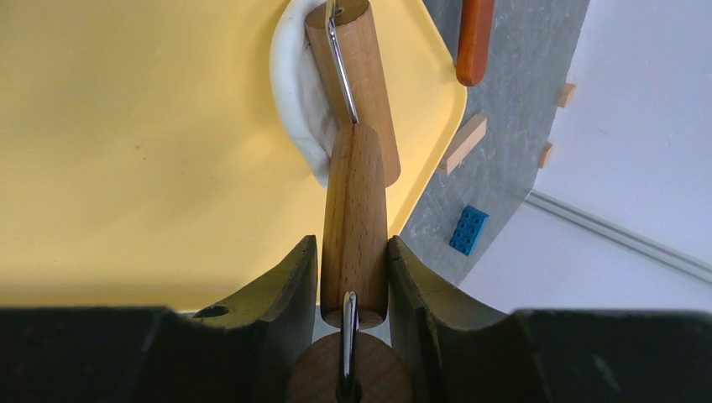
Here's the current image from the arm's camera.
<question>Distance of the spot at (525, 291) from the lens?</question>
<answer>In camera coordinates, the spot at (525, 291) has a depth of 70.5 cm.</answer>
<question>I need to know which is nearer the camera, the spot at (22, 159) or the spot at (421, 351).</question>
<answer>Checking the spot at (22, 159) against the spot at (421, 351), the one with less depth is the spot at (421, 351).</answer>
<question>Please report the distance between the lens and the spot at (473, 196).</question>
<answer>From the lens, the spot at (473, 196) is about 51.0 cm away.</answer>
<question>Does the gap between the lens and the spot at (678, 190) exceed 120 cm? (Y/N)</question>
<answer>N</answer>
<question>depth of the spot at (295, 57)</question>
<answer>The depth of the spot at (295, 57) is 15.8 cm.</answer>
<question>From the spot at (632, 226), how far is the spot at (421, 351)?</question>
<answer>Between the spot at (632, 226) and the spot at (421, 351), the distance is 83.3 cm.</answer>
